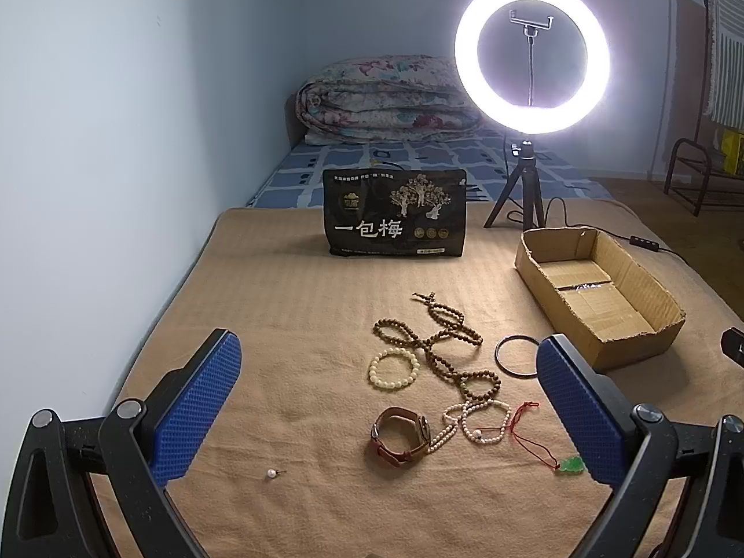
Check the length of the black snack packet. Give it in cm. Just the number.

23.5

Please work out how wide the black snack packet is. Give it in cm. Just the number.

14.3

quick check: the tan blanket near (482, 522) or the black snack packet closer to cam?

tan blanket

